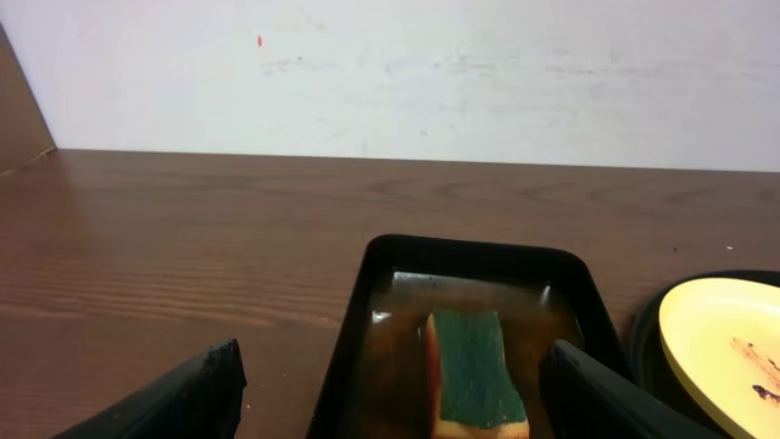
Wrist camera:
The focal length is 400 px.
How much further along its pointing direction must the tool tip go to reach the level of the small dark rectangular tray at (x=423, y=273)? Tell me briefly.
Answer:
9.4 inches more.
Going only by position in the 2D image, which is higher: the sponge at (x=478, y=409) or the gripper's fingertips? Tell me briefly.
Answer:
The gripper's fingertips are higher in the 2D image.
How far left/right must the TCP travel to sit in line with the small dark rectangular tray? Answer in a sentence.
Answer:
My estimate is 1.1 inches right.
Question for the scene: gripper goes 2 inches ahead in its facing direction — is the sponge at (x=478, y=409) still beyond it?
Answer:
yes
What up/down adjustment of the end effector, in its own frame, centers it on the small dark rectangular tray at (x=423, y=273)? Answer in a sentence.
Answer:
It's 5.3 inches down.
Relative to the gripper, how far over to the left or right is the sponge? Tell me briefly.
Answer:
From here, 2.0 inches right.
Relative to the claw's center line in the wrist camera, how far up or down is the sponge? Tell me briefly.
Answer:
Roughly 4.9 inches down.
